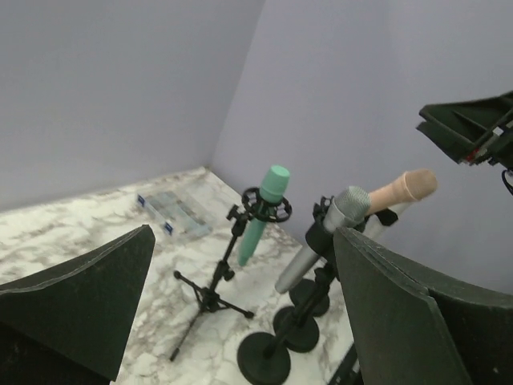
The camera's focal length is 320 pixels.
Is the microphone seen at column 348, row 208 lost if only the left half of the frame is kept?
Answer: yes
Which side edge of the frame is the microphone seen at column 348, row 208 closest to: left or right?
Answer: right
